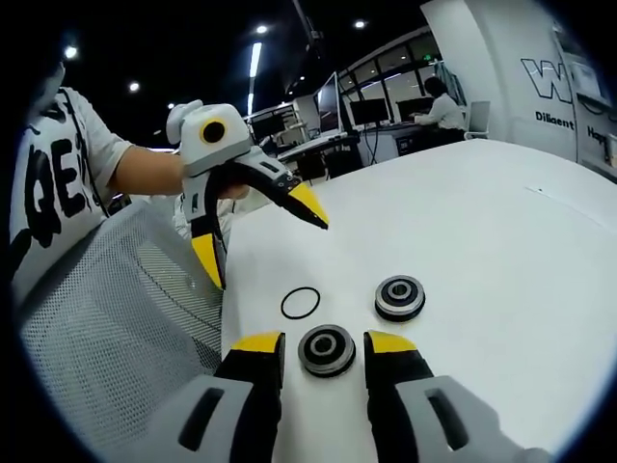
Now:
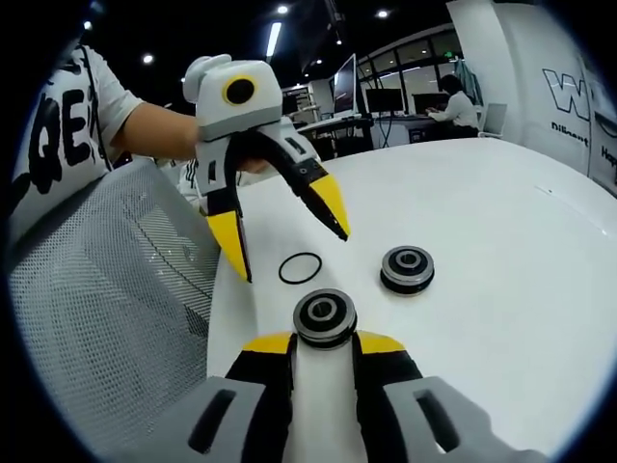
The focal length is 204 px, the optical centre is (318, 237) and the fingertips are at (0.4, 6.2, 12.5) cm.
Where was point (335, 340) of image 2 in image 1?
[337, 370]
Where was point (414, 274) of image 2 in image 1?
[405, 304]
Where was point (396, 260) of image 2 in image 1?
[388, 292]
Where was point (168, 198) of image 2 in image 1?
[166, 238]
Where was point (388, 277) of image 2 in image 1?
[381, 308]
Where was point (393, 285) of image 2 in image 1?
[387, 316]
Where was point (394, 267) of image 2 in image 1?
[387, 299]
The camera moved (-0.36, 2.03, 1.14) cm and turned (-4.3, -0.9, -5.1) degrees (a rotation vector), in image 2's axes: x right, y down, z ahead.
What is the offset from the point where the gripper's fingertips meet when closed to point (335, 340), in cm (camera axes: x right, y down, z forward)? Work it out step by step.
Match in image 1: (337, 370)
Lens distortion: too large to triangulate
Estimated depth ≈ 11.4 cm
Right of the camera ≈ 1.1 cm
Down from the camera ≈ 6.4 cm
From the fingertips = (right, down, depth) - fingertips = (1.1, 6.4, 11.4) - (0.4, 6.2, 12.5) = (0.7, 0.2, -1.1) cm
Between the fingers? yes
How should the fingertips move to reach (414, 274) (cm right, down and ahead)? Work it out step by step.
Match in image 1: (405, 304)
Lens distortion: too large to triangulate
Estimated depth ≈ 13.4 cm
Right of the camera ≈ 6.9 cm
Down from the camera ≈ 2.7 cm
From the fingertips = (right, down, depth) - fingertips = (6.9, 2.7, 13.4) - (0.4, 6.2, 12.5) = (6.5, -3.5, 0.9) cm
Between the fingers? no
